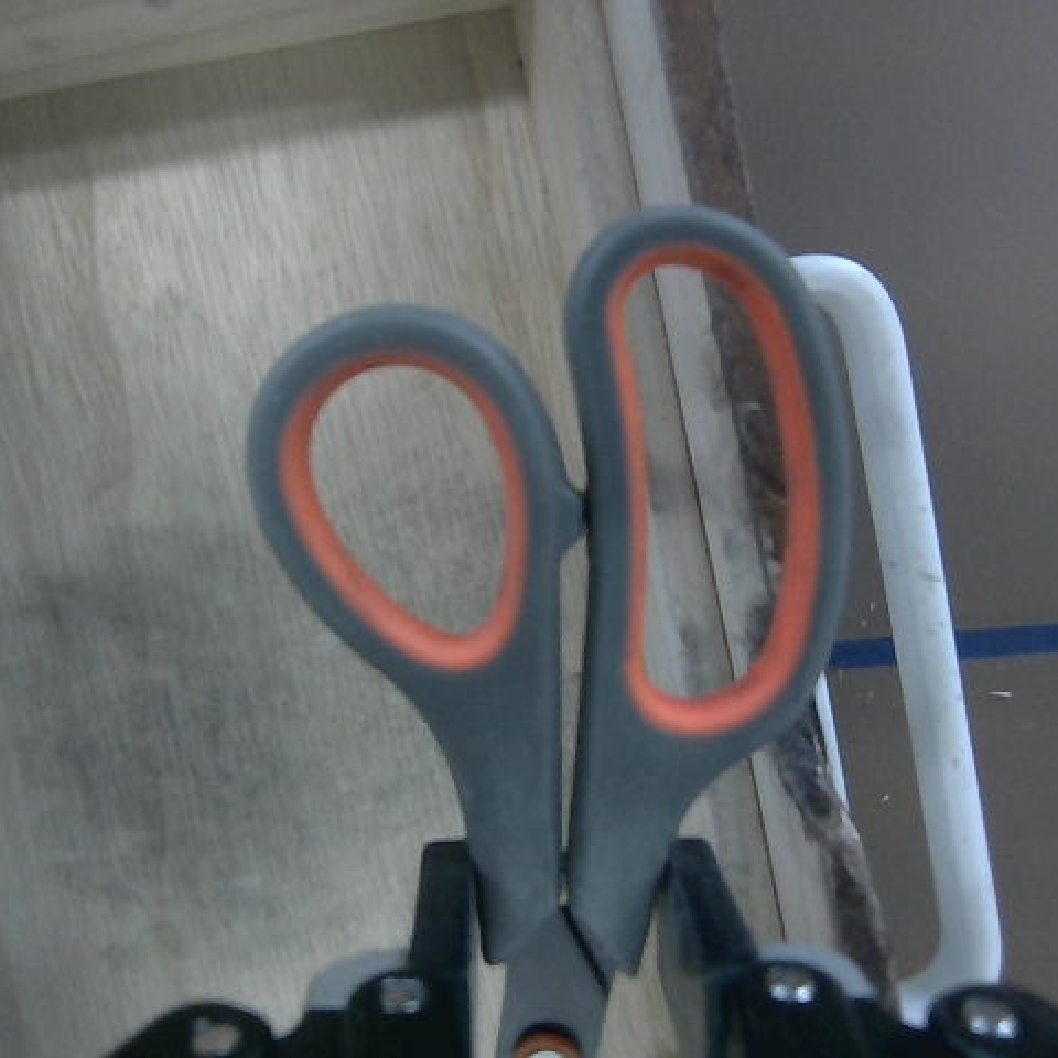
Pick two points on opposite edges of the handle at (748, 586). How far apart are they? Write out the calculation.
Physical span ~ 3.7 cm
Endpoints: (592, 587), (846, 586)
Span in pixels = sqrt((846 - 592)**2 + (587 - 586)**2) = 254 px
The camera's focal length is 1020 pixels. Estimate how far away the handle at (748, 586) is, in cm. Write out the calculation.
Distance from the camera = focal length * physical span / span in pixels = 1020 * 3.7 / 254 = 14.9 cm
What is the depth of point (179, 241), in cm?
22.3
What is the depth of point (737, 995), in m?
0.114
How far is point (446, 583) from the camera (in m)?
0.235
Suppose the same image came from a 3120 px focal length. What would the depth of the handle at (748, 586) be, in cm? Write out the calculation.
Distance from the camera = focal length * physical span / span in pixels = 3120 * 3.7 / 254 = 45.4 cm
